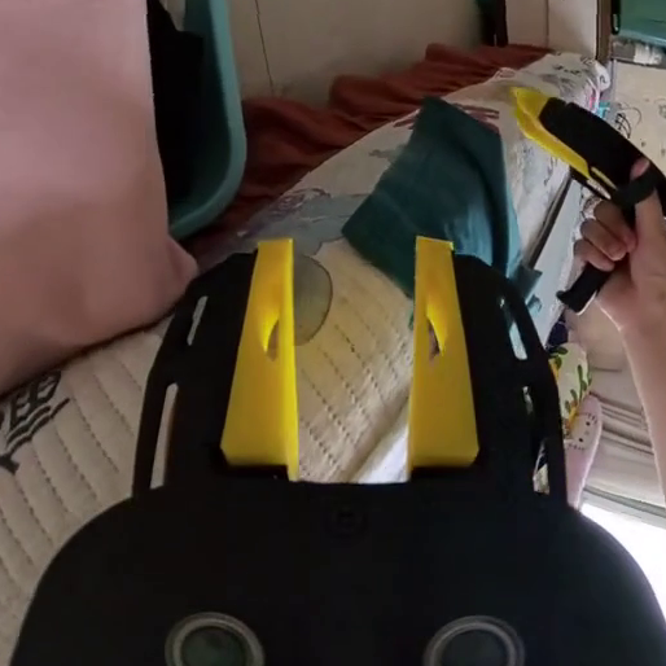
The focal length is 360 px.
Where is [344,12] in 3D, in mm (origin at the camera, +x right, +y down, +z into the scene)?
(18, -797, 675)

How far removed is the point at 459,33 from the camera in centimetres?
104.2

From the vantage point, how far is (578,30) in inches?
34.00

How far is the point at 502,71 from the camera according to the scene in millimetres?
600

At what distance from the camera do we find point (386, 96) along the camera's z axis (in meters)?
0.529

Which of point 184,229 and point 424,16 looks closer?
point 184,229

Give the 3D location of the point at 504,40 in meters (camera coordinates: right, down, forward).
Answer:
(0.754, -1.215, 1.102)

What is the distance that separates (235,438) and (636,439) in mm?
3035

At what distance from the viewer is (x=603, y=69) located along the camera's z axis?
0.938m

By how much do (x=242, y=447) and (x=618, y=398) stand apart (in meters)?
3.177

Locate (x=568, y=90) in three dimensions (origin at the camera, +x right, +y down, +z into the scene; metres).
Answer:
(0.602, -0.574, 0.648)

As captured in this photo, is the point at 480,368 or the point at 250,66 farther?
the point at 250,66

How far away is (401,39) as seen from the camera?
2.800 ft

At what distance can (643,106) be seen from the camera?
1205 mm

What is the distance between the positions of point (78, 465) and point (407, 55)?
1248 mm

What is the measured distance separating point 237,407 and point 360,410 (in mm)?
120

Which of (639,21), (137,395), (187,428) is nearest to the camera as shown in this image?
(187,428)

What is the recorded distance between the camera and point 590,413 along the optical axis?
6.277 ft

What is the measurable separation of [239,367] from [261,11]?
0.814 metres

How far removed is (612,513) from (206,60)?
3.266m

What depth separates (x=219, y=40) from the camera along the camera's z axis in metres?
0.252

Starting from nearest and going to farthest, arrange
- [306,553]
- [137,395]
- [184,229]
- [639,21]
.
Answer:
[306,553] → [137,395] → [184,229] → [639,21]

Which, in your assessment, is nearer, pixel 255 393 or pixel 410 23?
pixel 255 393
